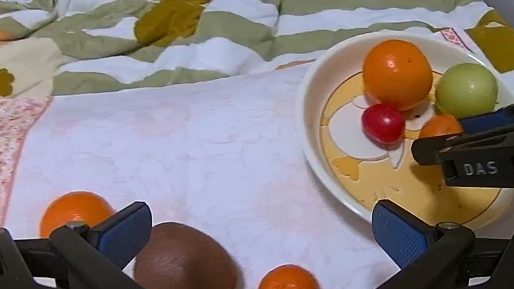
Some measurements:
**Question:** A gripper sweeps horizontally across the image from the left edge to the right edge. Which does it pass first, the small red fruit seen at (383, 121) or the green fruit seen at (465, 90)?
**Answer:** the small red fruit

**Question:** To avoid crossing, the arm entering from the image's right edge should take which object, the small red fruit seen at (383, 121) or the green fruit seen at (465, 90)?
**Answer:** the green fruit

